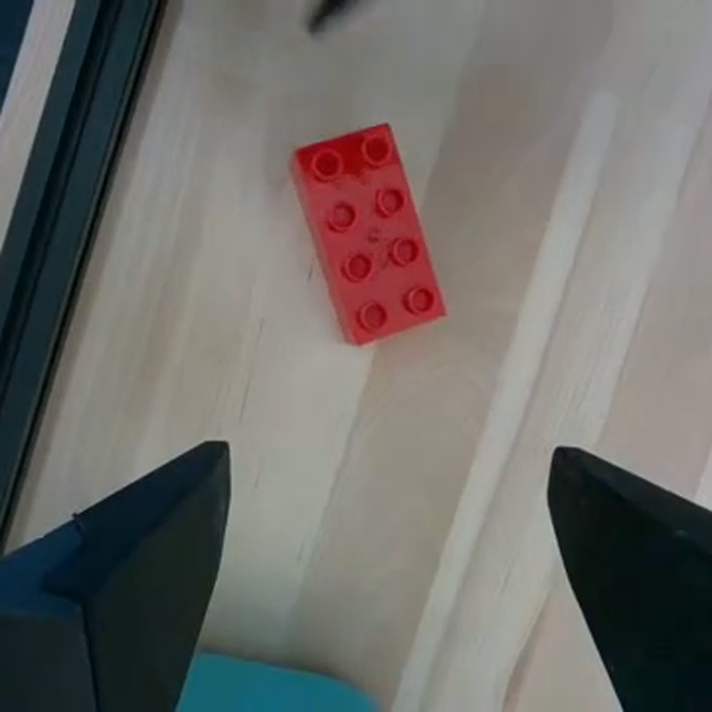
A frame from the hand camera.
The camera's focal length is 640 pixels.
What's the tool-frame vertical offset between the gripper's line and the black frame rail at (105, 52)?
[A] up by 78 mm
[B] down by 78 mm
A
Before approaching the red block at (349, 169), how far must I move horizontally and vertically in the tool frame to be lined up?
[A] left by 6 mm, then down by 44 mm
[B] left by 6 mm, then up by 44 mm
B
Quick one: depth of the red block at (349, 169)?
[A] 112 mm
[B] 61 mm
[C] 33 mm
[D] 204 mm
D
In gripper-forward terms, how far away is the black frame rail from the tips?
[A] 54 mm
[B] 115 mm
B
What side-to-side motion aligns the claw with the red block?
left by 6 mm
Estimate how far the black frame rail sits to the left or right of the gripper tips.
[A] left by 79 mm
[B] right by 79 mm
A
